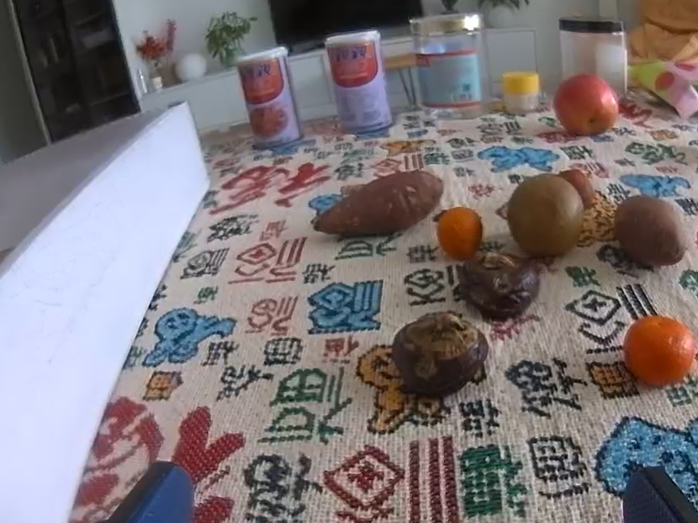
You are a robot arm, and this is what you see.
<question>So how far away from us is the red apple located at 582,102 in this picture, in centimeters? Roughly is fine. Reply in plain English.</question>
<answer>In camera coordinates, the red apple located at 582,102 has a depth of 47 centimeters.</answer>
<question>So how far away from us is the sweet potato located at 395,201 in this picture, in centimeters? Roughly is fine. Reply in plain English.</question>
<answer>In camera coordinates, the sweet potato located at 395,201 has a depth of 34 centimeters.</answer>
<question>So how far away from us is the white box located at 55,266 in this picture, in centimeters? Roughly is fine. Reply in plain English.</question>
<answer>In camera coordinates, the white box located at 55,266 has a depth of 22 centimeters.</answer>
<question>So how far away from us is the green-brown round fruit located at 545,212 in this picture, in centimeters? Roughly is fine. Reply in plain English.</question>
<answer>In camera coordinates, the green-brown round fruit located at 545,212 has a depth of 29 centimeters.</answer>
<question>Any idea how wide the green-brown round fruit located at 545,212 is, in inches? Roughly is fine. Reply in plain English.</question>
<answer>A grasp on the green-brown round fruit located at 545,212 requires a jaw opening of about 2 inches.</answer>
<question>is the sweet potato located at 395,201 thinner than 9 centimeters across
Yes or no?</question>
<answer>yes</answer>
